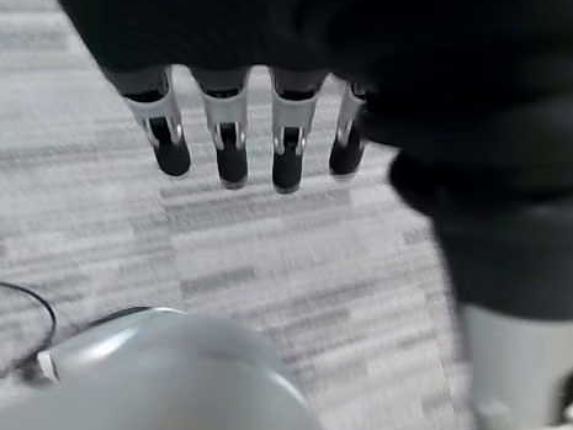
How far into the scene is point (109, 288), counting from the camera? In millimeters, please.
Estimated at 581 millimeters.
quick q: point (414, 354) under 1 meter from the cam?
Yes
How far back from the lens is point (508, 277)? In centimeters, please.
Maybe 8.2 centimeters.
